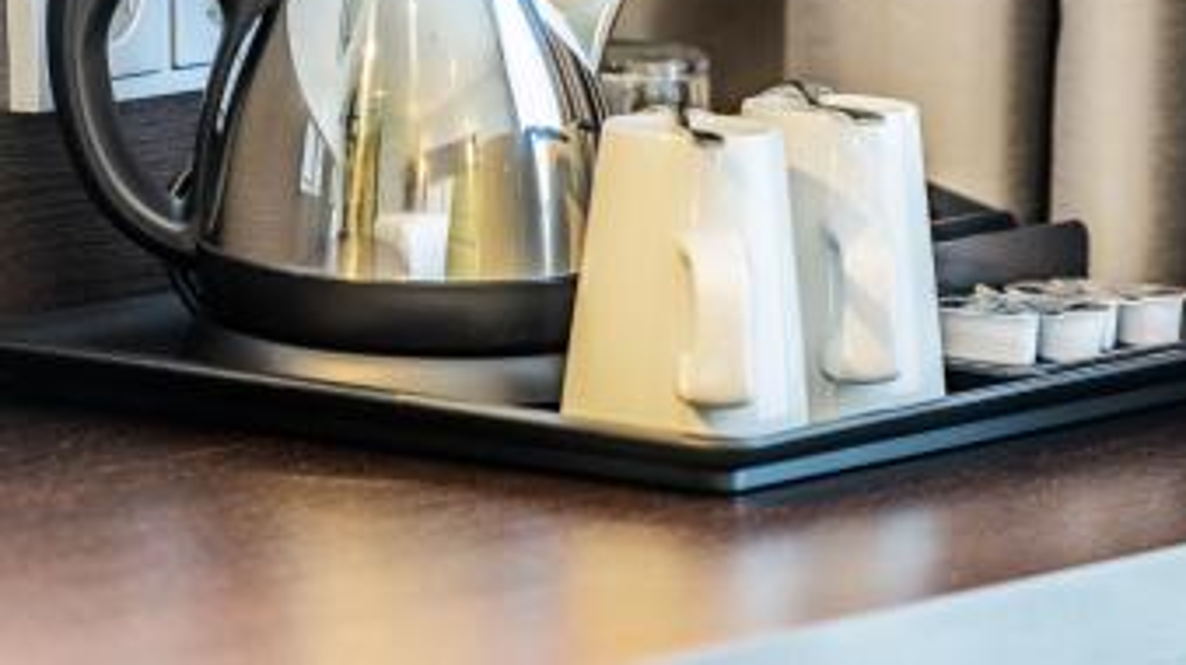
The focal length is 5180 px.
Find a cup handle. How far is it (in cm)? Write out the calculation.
Pixel: (715, 323)
Endpoints: (715, 232), (715, 407)
Size in the image = 407 - 232 = 175 px
Actual size ~ 5.9 cm
Depth = focal length * actual size / size in the image = 5180 * 5.9 / 175 = 174.6 cm
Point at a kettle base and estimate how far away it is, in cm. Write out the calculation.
Pixel: (383, 309)
Endpoints: (180, 292), (568, 323)
Size in the image = sqrt((568 - 180)**2 + (323 - 292)**2) = 389 px
Actual size ~ 13.9 cm
Depth = focal length * actual size / size in the image = 5180 * 13.9 / 389 = 185.1 cm
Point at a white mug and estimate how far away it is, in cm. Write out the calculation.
Pixel: (858, 246)
Endpoints: (834, 96), (883, 407)
Size in the image = sqrt((883 - 834)**2 + (407 - 96)**2) = 315 px
Actual size ~ 11.0 cm
Depth = focal length * actual size / size in the image = 5180 * 11.0 / 315 = 180.9 cm
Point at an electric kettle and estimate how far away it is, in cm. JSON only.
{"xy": [351, 103], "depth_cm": 184.2}
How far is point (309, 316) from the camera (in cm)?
184.6
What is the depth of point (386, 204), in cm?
183.7
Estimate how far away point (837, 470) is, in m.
1.795
